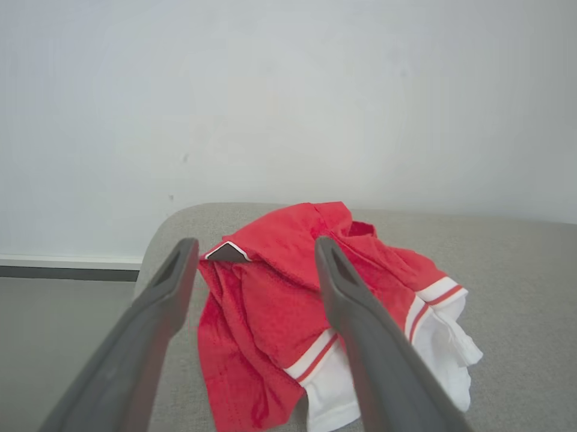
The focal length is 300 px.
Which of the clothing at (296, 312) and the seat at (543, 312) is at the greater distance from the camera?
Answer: the seat
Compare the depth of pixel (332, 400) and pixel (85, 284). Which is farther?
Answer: pixel (85, 284)
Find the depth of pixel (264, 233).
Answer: 9.3 inches
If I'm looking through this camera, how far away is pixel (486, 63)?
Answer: 20.9 inches
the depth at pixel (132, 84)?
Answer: 17.7 inches
